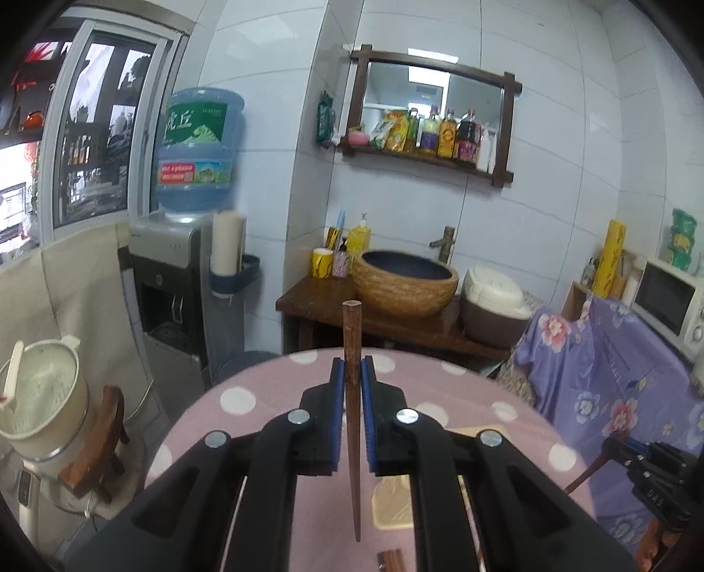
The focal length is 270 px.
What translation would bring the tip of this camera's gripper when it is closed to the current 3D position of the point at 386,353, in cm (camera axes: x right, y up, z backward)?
(8.7, -11.2, -55.1)

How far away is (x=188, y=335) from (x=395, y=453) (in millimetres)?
883

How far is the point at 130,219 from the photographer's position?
0.644 metres

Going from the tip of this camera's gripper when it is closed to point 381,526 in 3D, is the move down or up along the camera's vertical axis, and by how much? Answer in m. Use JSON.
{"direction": "down", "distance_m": 0.275}

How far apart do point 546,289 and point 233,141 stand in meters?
1.480

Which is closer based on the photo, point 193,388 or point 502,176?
point 193,388

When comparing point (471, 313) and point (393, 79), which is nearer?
point (471, 313)

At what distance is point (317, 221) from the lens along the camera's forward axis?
1.117 m

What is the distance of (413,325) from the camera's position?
2.748 ft

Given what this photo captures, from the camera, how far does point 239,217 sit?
0.657m

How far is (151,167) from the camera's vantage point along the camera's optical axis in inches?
26.96

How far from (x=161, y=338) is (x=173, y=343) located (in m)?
0.064

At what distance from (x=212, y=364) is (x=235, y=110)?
83.7cm

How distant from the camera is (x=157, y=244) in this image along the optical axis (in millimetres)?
620

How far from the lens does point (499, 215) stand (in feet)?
3.429

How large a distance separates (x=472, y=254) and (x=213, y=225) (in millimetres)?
1047

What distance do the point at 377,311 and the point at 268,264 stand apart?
409mm

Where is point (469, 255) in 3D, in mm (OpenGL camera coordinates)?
(530, 186, -1142)

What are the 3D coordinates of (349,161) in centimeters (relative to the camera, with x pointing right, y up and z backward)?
(-1.8, 60.3, -110.0)

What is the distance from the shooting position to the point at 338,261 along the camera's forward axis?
1121 mm

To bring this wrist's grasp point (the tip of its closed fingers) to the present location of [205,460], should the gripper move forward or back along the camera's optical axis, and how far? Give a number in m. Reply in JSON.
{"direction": "back", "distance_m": 0.080}

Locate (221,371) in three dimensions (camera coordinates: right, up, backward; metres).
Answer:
(-0.485, -0.277, -0.879)

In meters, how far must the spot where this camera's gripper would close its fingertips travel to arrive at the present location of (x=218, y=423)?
0.394

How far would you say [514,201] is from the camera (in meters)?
1.005

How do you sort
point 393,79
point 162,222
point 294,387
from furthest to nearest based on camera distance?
point 393,79, point 162,222, point 294,387

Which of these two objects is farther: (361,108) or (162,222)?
(361,108)

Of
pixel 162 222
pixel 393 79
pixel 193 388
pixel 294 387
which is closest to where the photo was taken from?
pixel 294 387
